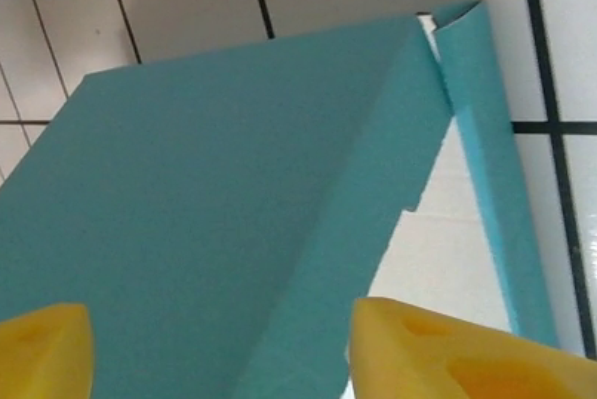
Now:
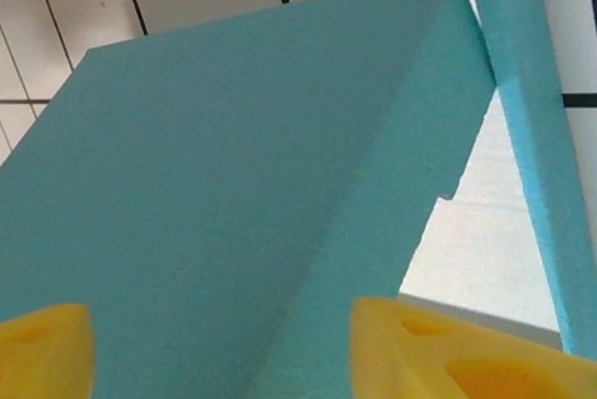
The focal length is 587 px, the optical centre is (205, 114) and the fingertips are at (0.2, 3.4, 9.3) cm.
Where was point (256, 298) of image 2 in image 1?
[247, 293]
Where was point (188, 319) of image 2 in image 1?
[183, 315]
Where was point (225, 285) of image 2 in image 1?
[221, 284]
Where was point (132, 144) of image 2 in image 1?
[133, 165]
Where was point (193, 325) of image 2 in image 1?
[187, 320]
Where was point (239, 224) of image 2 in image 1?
[232, 233]
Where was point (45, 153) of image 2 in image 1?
[47, 173]
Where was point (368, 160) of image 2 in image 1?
[342, 177]
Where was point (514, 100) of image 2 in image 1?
[468, 126]
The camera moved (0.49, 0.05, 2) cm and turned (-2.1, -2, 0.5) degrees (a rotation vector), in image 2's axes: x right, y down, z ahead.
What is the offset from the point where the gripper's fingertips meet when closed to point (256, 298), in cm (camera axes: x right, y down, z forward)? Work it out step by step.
In image 1: (247, 293)
Lens distortion: small
With the camera's turn undone = (247, 293) rotated by (2.1, 2, -0.5) degrees = (269, 270)
Disparity in y = 270 − 298 = -28 px
Pixels from centre = 270 − 114 = 156 px
Depth = (focal length × move down − pixels from centre × move ahead) / disparity = (587 × 0.05 − 156 × 2) / (-28) = (29.35 − 312) / (-28) = -282.65 / (-28) = 10.1 cm
Right of the camera = (x − centre x) × depth / focal length = (256 − 205) × 10.1 / 587 = 0.9 cm
Down from the camera = (y − centre y) × depth / focal length = (298 − 114) × 10.1 / 587 = 3.2 cm
Offset = (right, down, depth) − fingertips = (0.9, 3.2, 10.1) − (0.2, 3.4, 9.3) = (0.7, -0.2, 0.8) cm
Would closing now pinch that exact spot? maybe
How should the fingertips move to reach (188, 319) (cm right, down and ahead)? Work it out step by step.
In image 1: (183, 315)
Lens distortion: small
With the camera's turn undone = (183, 315) rotated by (2.1, 2, -0.5) degrees = (205, 291)
Disparity in y = 291 − 319 = -28 px
Pixels from centre = 291 − 114 = 177 px
Depth = (focal length × move down − pixels from centre × move ahead) / disparity = (587 × 0.05 − 177 × 2) / (-28) = (29.35 − 354) / (-28) = -324.65 / (-28) = 11.6 cm
Right of the camera = (x − centre x) × depth / focal length = (188 − 205) × 11.6 / 587 = -0.3 cm
Down from the camera = (y − centre y) × depth / focal length = (319 − 114) × 11.6 / 587 = 4.1 cm
Offset = (right, down, depth) − fingertips = (-0.3, 4.1, 11.6) − (0.2, 3.4, 9.3) = (-0.5, 0.7, 2.3) cm
Would closing now pinch that exact spot? no
